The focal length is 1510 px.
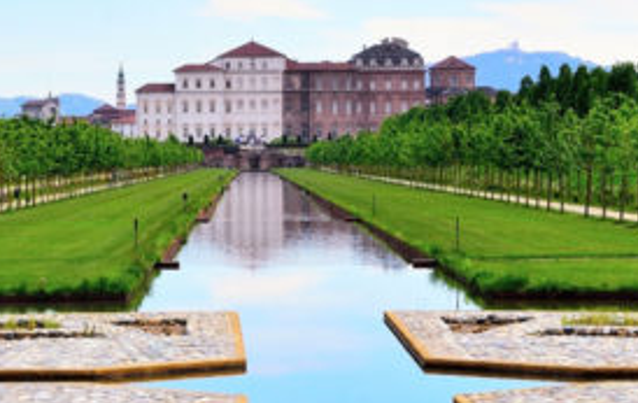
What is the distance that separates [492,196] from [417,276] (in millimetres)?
46495

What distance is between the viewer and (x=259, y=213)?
64773 millimetres

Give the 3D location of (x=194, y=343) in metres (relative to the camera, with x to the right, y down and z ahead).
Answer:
(-1.81, 2.07, 21.90)

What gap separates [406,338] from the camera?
2296cm

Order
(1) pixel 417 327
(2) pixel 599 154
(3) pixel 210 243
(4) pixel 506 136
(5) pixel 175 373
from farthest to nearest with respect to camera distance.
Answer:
(4) pixel 506 136 > (2) pixel 599 154 > (3) pixel 210 243 > (1) pixel 417 327 > (5) pixel 175 373

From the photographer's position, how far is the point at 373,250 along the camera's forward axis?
42.3m

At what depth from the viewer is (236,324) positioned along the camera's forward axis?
24.0m

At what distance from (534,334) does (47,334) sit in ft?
24.6

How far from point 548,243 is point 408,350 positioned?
20.2 m

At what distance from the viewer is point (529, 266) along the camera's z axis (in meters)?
32.7

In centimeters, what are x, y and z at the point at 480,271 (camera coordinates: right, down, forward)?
(332, 145, 3174)

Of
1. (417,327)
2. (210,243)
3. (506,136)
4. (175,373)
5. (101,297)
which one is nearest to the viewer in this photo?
(175,373)

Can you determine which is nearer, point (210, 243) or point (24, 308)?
point (24, 308)

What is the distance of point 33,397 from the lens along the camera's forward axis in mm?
17481

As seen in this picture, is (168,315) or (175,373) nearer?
(175,373)

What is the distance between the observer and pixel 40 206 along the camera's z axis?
69792mm

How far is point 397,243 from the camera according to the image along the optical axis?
1754 inches

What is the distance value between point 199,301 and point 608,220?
29.7 m

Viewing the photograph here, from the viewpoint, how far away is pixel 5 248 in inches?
1586

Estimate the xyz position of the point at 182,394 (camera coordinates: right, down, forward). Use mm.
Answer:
(-1588, 2263, 17590)

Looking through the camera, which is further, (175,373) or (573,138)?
(573,138)

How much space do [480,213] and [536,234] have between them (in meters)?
14.1

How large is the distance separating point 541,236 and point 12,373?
92.0 ft
